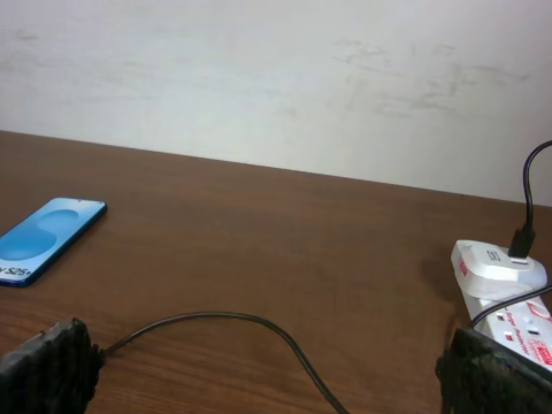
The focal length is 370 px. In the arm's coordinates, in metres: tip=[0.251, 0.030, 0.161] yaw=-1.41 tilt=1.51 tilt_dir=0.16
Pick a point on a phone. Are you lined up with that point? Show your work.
Phone: at (8, 265)
Where the gripper would land if it went straight down: below the image
Offset right in the image ≈ -0.251 m
Offset up in the image ≈ 0.220 m
Image right, in the arm's axes = (cos(yaw), sin(yaw)) = (cos(-1.41), sin(-1.41)) = (0.160, -0.987)
Image up, in the arm's axes = (-sin(yaw), cos(yaw)) = (0.987, 0.160)
Move = offset right * image right + offset up * image up = -0.251 * (0.160, -0.987) + 0.220 * (0.987, 0.160) = (0.177, 0.283) m
Goal = tip + move = (0.251, 0.030) + (0.177, 0.283) = (0.428, 0.313) m
Length of the move = sqrt(0.177^2 + 0.283^2) = 0.334 m
Lined up (within 0.02 m)? 0.334 >= 0.02, so no
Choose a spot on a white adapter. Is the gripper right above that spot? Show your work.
White adapter: at (497, 276)
Where the gripper would land if it went straight down: below the image
Offset right in the image ≈ 0.204 m
Offset up in the image ≈ 0.194 m
Image right, in the arm's axes = (cos(yaw), sin(yaw)) = (cos(-1.41), sin(-1.41)) = (0.160, -0.987)
Image up, in the arm's axes = (-sin(yaw), cos(yaw)) = (0.987, 0.160)
Move = offset right * image right + offset up * image up = 0.204 * (0.160, -0.987) + 0.194 * (0.987, 0.160) = (0.224, -0.170) m
Goal = tip + move = (0.251, 0.030) + (0.224, -0.170) = (0.475, -0.140) m
Length of the move = sqrt(0.224^2 + (-0.170)^2) = 0.281 m
Lined up (within 0.02 m)? 0.281 >= 0.02, so no
